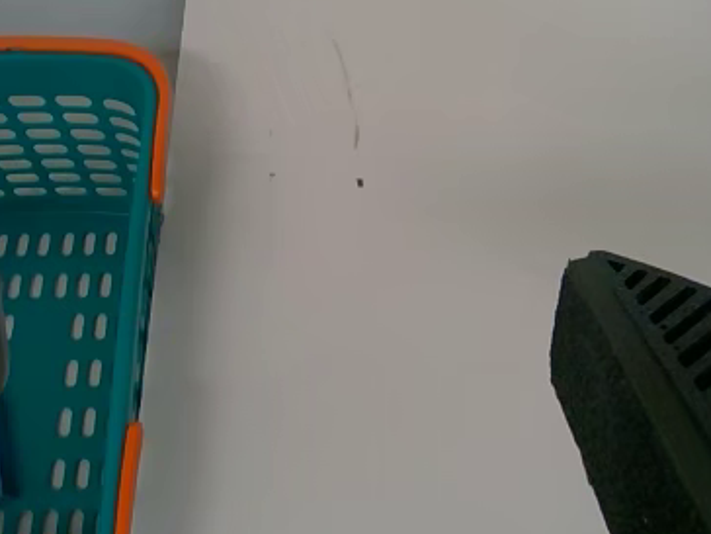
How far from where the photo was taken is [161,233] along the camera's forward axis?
481 millimetres

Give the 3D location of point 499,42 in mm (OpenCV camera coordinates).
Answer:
(104, -164, 547)

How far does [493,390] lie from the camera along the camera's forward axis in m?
0.451

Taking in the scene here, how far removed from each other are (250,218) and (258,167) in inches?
1.47

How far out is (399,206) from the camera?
49.4 centimetres

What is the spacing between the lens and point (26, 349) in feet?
1.944

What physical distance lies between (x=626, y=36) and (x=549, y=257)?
0.631ft

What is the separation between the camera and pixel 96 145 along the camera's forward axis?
56.3cm

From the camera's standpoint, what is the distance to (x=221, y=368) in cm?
45.0

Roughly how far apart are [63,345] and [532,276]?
14.24 inches

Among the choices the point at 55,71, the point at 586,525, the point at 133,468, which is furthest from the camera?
the point at 55,71

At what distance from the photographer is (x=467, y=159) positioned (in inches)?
20.06

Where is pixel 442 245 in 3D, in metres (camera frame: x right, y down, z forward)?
(0.054, -0.014, 0.484)

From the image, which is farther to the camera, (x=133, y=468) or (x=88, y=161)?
(x=88, y=161)

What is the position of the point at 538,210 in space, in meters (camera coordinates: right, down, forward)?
(0.118, -0.037, 0.496)

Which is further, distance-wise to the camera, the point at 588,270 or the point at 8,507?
the point at 8,507

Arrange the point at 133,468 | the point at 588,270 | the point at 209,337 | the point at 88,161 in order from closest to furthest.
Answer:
the point at 588,270
the point at 133,468
the point at 209,337
the point at 88,161

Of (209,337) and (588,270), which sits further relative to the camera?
(209,337)

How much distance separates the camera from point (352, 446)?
17.17 inches

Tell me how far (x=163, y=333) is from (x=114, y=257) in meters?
0.193

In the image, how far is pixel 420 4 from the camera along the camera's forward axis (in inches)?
21.96

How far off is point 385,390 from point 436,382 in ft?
0.099

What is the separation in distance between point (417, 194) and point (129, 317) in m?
0.201
